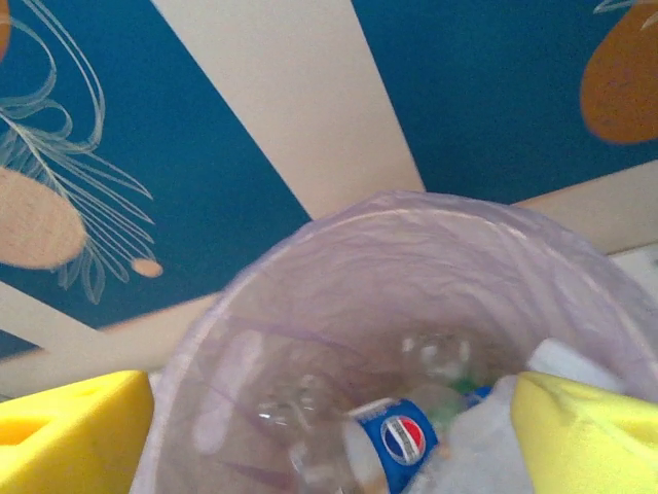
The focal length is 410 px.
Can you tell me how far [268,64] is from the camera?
0.308 metres

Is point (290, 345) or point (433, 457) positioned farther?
point (290, 345)

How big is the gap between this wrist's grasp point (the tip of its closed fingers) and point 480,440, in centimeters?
16.6

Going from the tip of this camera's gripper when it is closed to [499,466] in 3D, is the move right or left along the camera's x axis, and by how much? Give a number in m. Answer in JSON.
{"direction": "right", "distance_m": 0.085}

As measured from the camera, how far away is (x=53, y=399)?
0.076 meters

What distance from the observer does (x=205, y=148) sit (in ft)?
1.206

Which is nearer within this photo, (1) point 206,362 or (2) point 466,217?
(2) point 466,217

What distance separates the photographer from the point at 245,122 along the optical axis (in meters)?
0.347

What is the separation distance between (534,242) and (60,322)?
0.654 meters

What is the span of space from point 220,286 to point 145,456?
1.043ft

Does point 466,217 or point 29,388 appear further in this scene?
point 29,388

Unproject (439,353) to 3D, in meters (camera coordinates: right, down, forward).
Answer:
(0.091, 0.086, 0.326)

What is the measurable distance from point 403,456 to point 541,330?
0.381 feet

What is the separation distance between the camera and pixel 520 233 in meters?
0.219

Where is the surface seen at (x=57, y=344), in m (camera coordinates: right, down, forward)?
(-0.443, 0.159, 0.656)

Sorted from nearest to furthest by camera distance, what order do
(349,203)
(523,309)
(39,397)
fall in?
(39,397), (523,309), (349,203)

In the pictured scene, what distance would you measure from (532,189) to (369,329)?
224 mm

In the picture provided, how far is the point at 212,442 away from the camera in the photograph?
27.3 centimetres

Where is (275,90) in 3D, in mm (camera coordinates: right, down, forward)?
(-42, -126, 324)

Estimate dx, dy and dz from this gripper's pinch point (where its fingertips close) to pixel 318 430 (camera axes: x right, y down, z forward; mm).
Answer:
(-8, 97, 192)

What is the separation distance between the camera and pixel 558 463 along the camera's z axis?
0.255ft

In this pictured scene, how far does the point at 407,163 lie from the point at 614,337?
0.239 m

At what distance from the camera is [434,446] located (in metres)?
0.246

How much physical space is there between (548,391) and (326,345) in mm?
271

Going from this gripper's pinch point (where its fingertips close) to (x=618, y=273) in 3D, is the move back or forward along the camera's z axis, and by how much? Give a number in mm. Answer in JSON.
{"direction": "forward", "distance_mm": 86}

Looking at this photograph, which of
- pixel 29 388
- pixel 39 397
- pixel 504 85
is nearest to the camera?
pixel 39 397

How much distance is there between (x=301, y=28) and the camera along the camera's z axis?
0.944 ft
